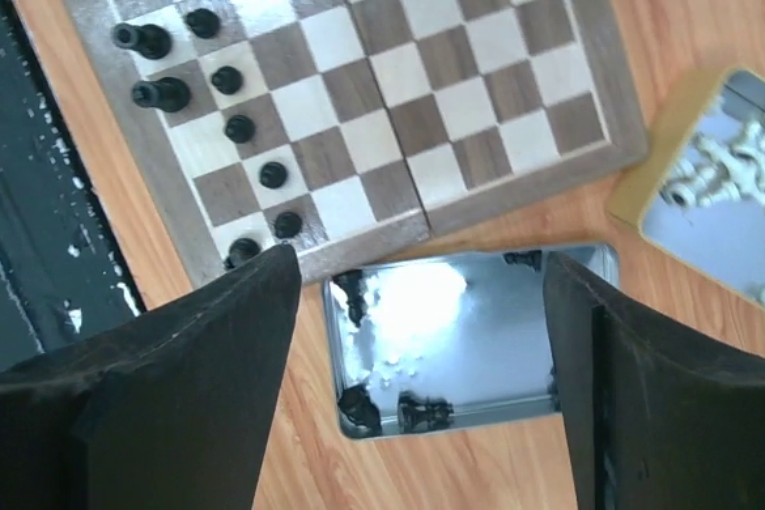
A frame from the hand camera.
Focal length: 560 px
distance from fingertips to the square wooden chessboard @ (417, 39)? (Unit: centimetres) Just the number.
20.0

